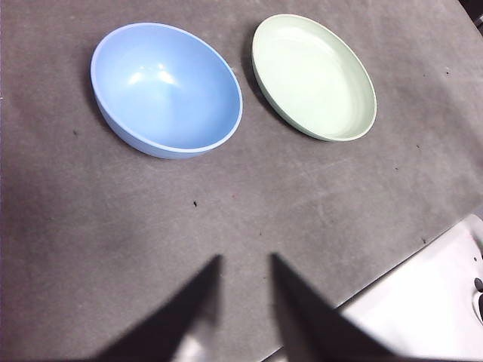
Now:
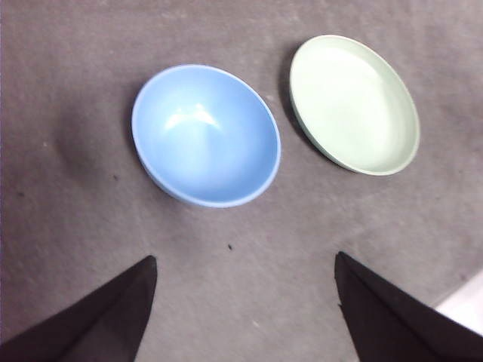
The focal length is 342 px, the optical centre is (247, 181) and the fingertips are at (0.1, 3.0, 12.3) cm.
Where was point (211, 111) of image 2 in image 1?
[174, 72]
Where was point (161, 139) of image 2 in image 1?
[124, 93]
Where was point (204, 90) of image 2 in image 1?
[166, 50]
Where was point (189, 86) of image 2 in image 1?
[150, 44]
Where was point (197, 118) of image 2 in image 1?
[160, 78]
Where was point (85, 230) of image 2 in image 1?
[43, 181]
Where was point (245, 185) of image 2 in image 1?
[210, 135]
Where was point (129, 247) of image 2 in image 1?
[88, 199]
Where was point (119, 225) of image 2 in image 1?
[78, 178]
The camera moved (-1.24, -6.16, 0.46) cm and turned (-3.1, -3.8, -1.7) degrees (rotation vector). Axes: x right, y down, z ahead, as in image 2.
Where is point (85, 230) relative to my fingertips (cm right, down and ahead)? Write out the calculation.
In image 1: (43, 181)
Lens distortion: small
Corrected for the turn = (43, 181) rotated by (3.1, 3.8, 1.7) degrees = (73, 157)
Parallax in y = 157 − 230 = -73 px
Pixels from centre = 157 − 181 = -24 px
Depth = (focal length × move down − pixels from centre × move ahead) / parallax = (342 × (-6.16) − (-24) × 0.46) / (-73) = (-2106.72 − (-11.04)) / (-73) = -2095.68 / (-73) = 28.7 cm
Right of the camera = (x − centre x) × depth / focal length = (85 − 247) × 28.7 / 342 = -13.6 cm
Down from the camera = (y − centre y) × depth / focal length = (230 − 181) × 28.7 / 342 = 4.1 cm
Offset = (right, down, depth) − fingertips = (-13.6, 4.1, 28.7) − (0.1, 3.0, 12.3) = (-13.7, 1.1, 16.4) cm
If I closed now, would that point be between the fingertips? no
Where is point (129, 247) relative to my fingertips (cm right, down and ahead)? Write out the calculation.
In image 1: (88, 199)
Lens distortion: small
Corrected for the turn = (88, 199) rotated by (3.1, 3.8, 1.7) degrees = (115, 176)
Parallax in y = 176 − 247 = -71 px
Pixels from centre = 176 − 181 = -5 px
Depth = (focal length × move down − pixels from centre × move ahead) / parallax = (342 × (-6.16) − (-5) × 0.46) / (-71) = (-2106.72 − (-2.3)) / (-71) = -2104.42 / (-71) = 29.6 cm
Right of the camera = (x − centre x) × depth / focal length = (129 − 247) × 29.6 / 342 = -10.2 cm
Down from the camera = (y − centre y) × depth / focal length = (247 − 181) × 29.6 / 342 = 5.7 cm
Offset = (right, down, depth) − fingertips = (-10.2, 5.7, 29.6) − (0.1, 3.0, 12.3) = (-10.3, 2.7, 17.3) cm
If I closed now, would that point be between the fingertips? no
